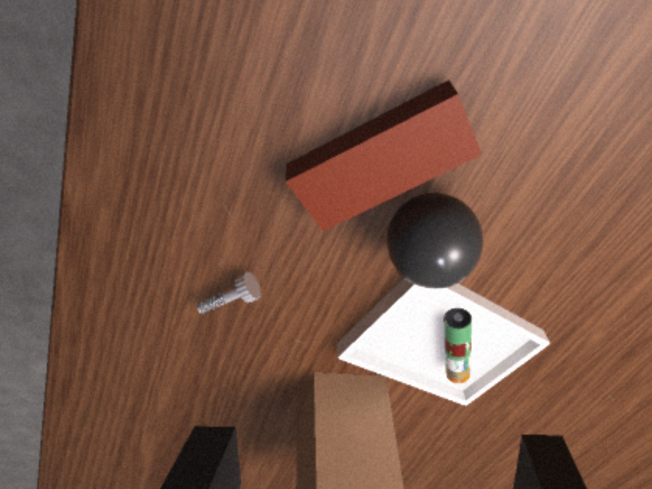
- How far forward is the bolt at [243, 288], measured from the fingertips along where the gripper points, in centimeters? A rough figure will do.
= 18
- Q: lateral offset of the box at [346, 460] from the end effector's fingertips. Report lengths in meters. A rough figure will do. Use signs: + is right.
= -0.03
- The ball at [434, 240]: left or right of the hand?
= right
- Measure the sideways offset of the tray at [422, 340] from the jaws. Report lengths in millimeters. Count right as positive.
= 28
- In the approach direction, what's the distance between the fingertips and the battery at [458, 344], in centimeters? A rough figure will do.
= 22
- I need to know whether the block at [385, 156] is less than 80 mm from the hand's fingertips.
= No.
